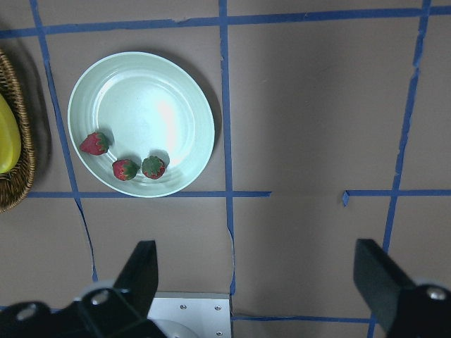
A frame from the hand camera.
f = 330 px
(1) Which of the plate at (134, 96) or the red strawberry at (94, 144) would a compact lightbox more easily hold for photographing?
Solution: the red strawberry
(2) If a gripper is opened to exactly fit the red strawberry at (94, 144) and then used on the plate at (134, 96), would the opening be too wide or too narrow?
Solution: too narrow
